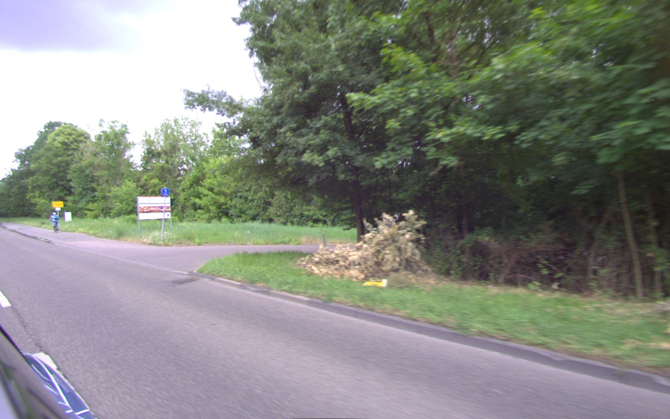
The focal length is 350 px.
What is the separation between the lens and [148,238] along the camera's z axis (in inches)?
720

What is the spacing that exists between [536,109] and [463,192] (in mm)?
3346

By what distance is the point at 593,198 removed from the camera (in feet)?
22.9

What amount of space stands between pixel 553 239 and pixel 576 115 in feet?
8.90

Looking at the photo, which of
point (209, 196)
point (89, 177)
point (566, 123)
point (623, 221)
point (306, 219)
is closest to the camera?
point (566, 123)

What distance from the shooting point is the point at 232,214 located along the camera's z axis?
40288 millimetres

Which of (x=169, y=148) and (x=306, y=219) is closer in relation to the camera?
(x=306, y=219)

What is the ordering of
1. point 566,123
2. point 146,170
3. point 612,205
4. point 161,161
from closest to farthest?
point 566,123 < point 612,205 < point 161,161 < point 146,170

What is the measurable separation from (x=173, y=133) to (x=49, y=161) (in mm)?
38880

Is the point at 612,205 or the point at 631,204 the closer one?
the point at 631,204

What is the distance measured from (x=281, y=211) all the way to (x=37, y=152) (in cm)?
7300

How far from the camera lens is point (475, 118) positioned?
6380 mm

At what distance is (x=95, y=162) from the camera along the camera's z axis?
68316 mm

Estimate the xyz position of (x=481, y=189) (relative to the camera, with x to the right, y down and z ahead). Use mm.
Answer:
(3636, -438, 8343)

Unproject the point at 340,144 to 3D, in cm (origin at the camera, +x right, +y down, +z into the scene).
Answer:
(25, -144, 816)

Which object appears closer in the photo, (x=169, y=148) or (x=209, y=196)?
(x=209, y=196)

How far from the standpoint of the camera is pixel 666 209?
22.3 ft

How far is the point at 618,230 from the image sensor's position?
7.16 m

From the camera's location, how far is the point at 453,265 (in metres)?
9.02

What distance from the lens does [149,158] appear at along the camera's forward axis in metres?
57.7

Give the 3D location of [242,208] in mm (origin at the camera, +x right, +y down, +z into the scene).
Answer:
(-9775, -12, 39012)

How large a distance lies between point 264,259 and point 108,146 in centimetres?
6489

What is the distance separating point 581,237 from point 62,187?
96.5m
